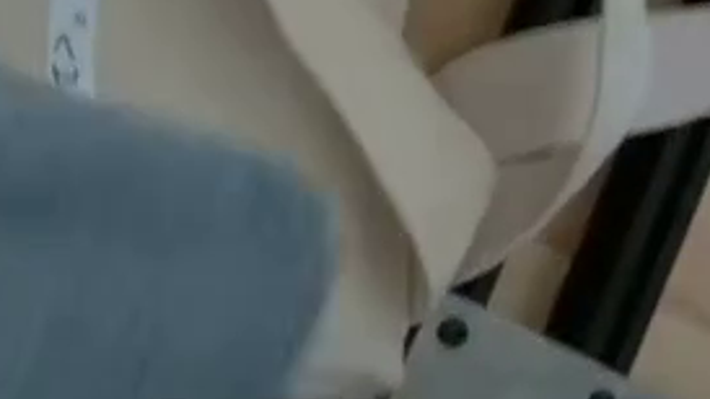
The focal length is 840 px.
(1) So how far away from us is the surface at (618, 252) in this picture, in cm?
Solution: The surface at (618, 252) sits about 26.5 cm away.
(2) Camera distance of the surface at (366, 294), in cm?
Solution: 22.0 cm.
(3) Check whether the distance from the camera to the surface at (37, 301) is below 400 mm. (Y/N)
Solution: Y
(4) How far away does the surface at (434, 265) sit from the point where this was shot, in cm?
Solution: Maybe 21.7 cm.
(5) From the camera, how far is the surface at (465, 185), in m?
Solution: The depth is 0.225 m.
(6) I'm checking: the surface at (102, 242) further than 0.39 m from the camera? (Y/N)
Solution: N
